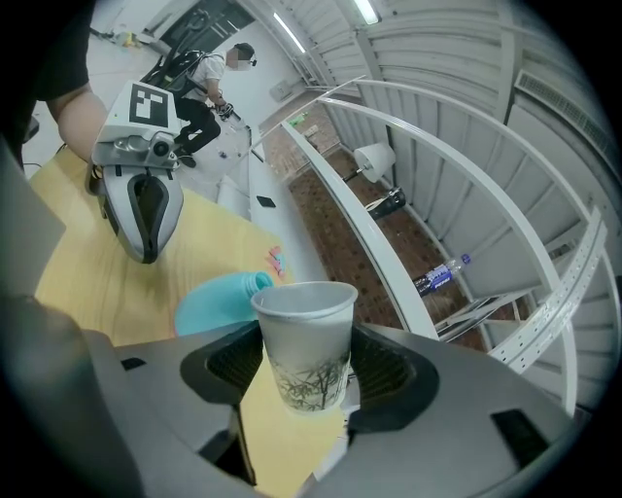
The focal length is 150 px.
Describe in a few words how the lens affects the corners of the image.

Dark, with curved fisheye distortion

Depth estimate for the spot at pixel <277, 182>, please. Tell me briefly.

The distance between the lens and the spot at pixel <277, 182> is 52.4 in.

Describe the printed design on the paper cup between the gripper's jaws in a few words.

Dark bare trees or branches

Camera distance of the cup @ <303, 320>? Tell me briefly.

Measured from the camera, the cup @ <303, 320> is 2.6 in away.

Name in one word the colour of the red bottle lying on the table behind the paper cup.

Turquoise

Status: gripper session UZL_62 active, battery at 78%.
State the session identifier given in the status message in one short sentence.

The session identifier is UZL_62.

